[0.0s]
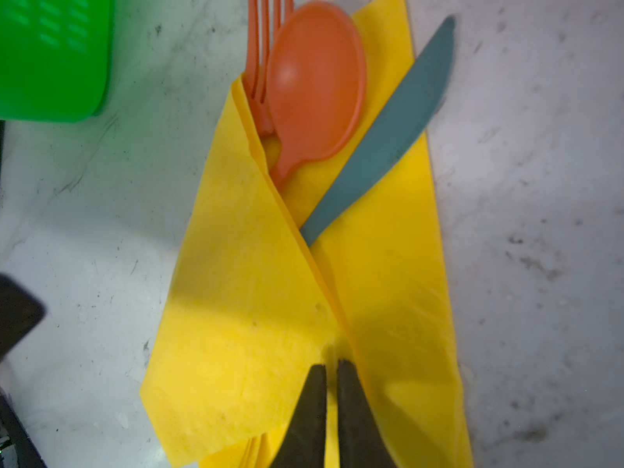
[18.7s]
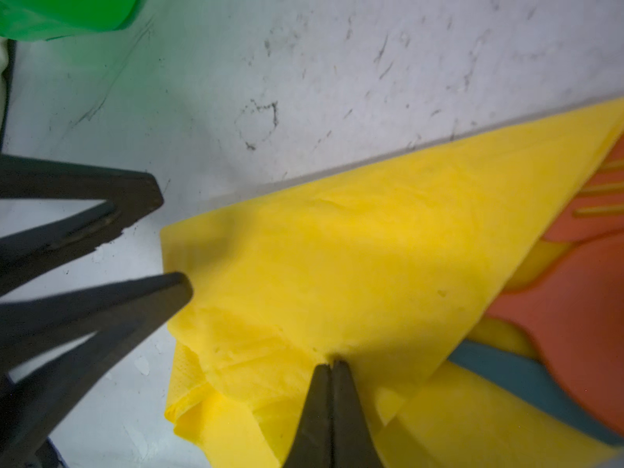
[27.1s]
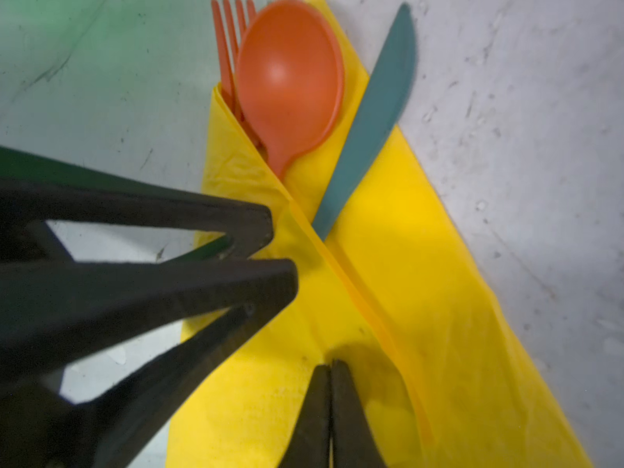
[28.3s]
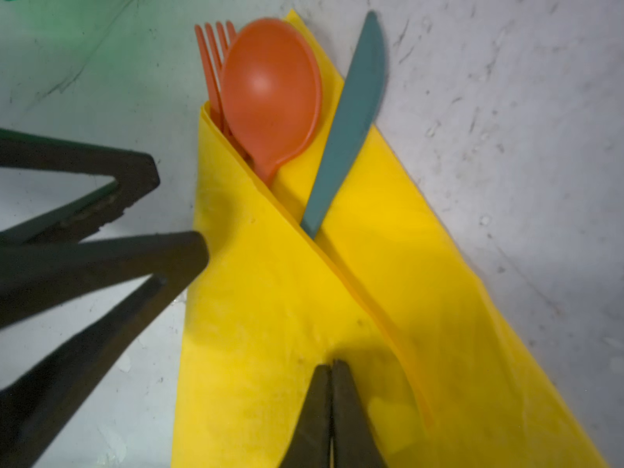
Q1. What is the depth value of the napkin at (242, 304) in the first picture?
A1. 11.2 cm

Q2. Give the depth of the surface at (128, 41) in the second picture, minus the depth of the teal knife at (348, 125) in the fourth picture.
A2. 8.2 cm

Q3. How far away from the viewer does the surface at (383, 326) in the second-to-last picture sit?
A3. 8.6 cm

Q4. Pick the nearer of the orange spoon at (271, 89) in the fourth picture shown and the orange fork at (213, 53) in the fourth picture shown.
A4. the orange spoon

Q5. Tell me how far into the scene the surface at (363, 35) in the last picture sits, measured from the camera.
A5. 8.9 cm

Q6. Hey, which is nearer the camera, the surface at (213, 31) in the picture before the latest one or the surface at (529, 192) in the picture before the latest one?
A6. the surface at (529, 192) in the picture before the latest one

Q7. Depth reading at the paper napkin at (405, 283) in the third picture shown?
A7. 8.3 cm

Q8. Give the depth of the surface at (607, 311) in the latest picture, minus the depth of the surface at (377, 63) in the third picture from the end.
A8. -2.3 cm

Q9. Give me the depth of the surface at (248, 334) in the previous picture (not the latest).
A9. 7.6 cm

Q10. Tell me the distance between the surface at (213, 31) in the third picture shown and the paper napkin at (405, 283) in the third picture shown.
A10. 12.8 cm

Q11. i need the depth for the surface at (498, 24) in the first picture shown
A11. 6.7 cm

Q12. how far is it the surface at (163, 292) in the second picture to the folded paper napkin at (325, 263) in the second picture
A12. 4.9 cm

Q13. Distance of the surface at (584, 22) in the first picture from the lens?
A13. 5.8 cm

